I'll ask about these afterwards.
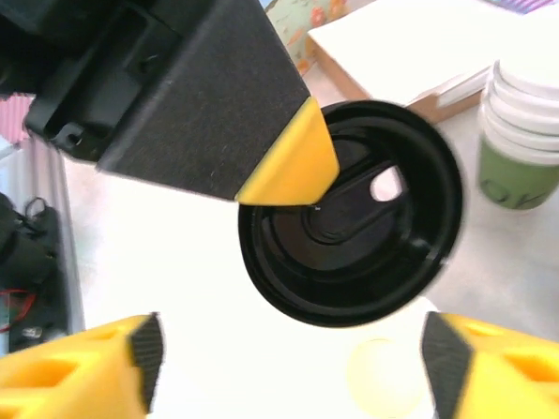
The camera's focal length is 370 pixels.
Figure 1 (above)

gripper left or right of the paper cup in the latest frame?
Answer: left
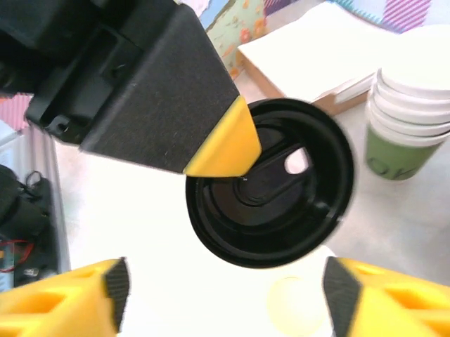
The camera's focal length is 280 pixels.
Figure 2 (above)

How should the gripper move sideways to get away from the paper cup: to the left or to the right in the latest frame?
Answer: left
